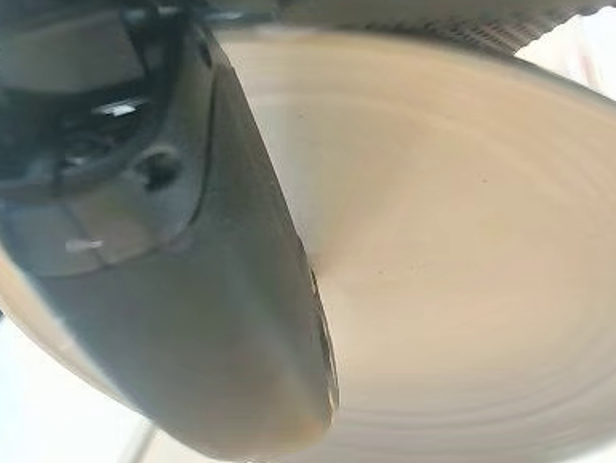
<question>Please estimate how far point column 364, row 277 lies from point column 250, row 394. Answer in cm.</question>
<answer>6.0 centimeters</answer>
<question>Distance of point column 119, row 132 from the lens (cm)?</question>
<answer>The camera is 5.1 centimeters from point column 119, row 132.</answer>
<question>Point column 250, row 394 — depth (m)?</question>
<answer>I'd say 0.076 meters.</answer>
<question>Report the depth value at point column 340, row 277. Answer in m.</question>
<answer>That's 0.130 meters.</answer>
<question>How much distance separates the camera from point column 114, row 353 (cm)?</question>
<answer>Roughly 6.5 centimeters from the viewpoint.</answer>
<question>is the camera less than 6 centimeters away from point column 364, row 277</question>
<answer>No.</answer>
